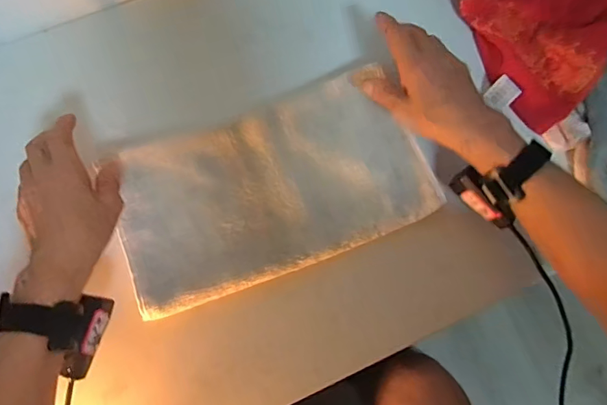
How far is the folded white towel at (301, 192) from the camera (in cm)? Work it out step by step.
Edge pixels: (121, 244), (416, 140)
Real size ≈ 33.2 cm
Size in pixels = √((416 − 121)² + (244 − 140)²) = 313 px
Focal length ≈ 450 px
Depth = focal length × real size / size in pixels = 450 × 33.2 / 313 = 47.7 cm
